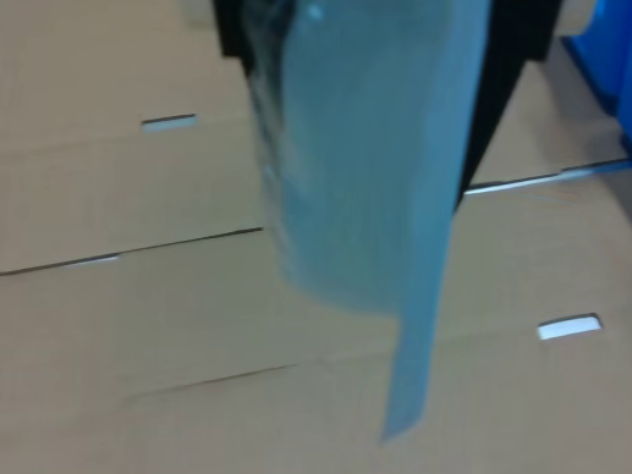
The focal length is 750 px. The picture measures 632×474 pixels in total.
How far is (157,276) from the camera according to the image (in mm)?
339

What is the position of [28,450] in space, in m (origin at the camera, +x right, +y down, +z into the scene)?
(-0.108, 0.080, 0.290)

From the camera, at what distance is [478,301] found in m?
0.33

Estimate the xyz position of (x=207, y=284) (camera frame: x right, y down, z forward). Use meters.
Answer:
(-0.048, 0.021, 0.336)

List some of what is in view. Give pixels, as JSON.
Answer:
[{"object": "cotton packet", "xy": [366, 165]}]

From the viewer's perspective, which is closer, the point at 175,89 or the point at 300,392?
the point at 300,392

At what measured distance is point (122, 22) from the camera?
0.45 m

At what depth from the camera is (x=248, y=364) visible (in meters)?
0.31

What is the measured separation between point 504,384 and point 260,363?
10.0 centimetres

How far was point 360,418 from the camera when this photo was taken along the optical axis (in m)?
0.29

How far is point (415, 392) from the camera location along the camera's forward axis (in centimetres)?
29.7

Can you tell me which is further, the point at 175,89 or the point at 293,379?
the point at 175,89

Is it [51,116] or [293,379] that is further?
[51,116]

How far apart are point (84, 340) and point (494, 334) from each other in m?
0.17

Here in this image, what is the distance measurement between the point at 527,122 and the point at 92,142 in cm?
22.5

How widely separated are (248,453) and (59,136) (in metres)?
0.20

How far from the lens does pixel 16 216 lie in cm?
36.1

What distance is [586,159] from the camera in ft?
1.25
